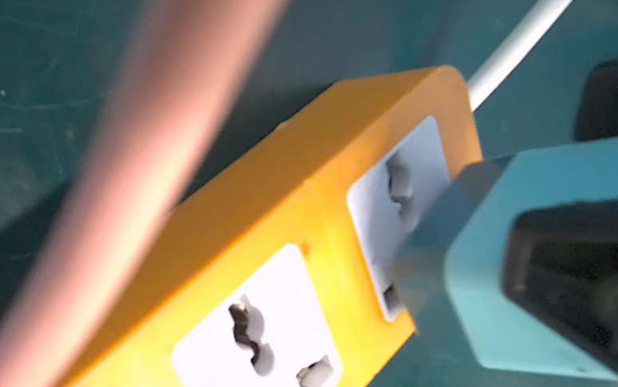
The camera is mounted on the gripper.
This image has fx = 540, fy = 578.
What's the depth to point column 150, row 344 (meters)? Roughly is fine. 0.08 m
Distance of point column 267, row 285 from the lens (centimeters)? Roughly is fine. 10 cm
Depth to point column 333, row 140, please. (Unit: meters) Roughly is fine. 0.12 m
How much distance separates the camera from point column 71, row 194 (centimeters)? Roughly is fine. 10 cm
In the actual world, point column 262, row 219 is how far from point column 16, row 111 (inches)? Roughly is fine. 2 in
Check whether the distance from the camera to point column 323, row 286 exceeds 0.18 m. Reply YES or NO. NO
